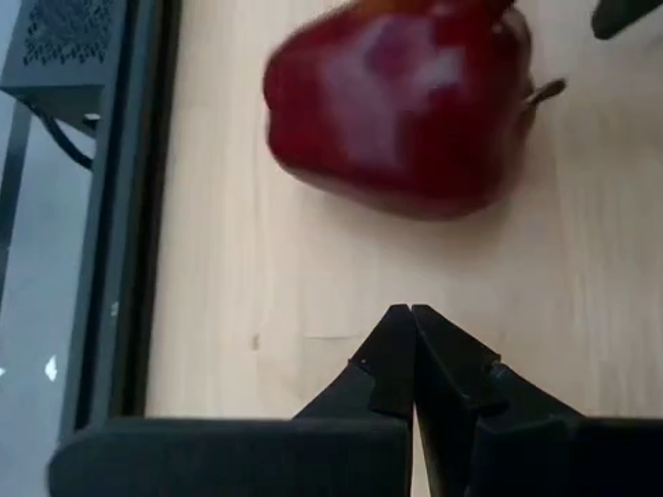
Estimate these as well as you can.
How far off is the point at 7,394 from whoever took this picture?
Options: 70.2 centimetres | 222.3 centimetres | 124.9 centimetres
124.9 centimetres
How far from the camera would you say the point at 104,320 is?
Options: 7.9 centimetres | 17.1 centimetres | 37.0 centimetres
17.1 centimetres
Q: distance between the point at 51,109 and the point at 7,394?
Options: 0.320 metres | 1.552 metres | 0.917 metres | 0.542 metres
0.917 metres
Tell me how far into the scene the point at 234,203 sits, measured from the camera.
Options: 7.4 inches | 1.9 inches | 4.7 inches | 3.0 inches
7.4 inches
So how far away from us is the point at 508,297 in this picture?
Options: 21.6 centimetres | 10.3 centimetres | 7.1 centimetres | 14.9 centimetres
14.9 centimetres
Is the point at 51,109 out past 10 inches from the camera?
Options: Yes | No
Yes
